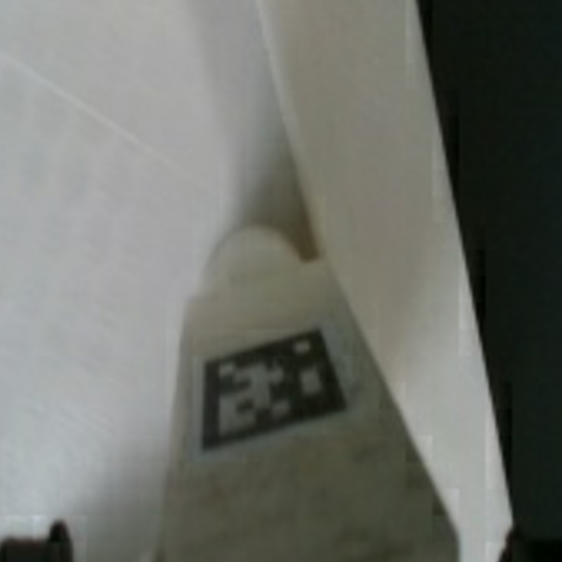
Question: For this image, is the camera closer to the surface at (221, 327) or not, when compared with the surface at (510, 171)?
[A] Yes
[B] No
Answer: A

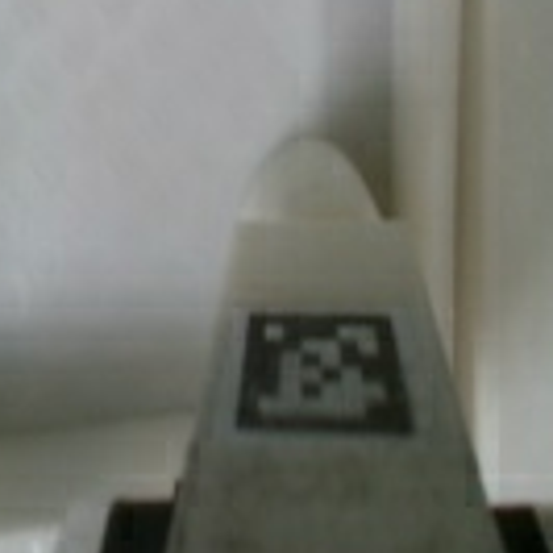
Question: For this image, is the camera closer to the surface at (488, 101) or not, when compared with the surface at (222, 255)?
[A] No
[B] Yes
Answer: B

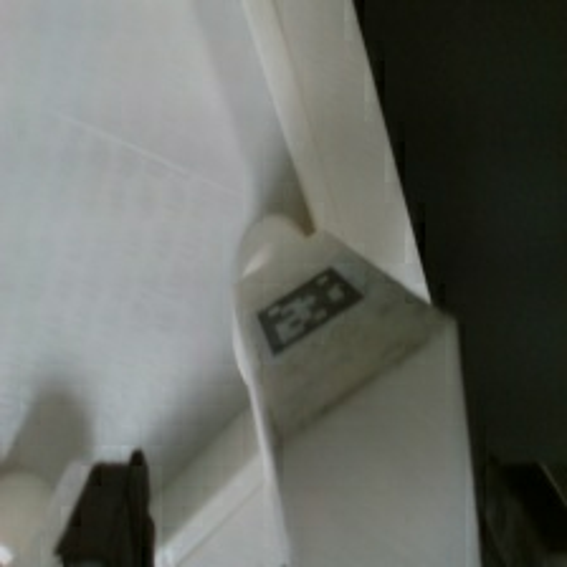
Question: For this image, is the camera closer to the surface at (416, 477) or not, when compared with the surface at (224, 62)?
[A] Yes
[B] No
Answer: A

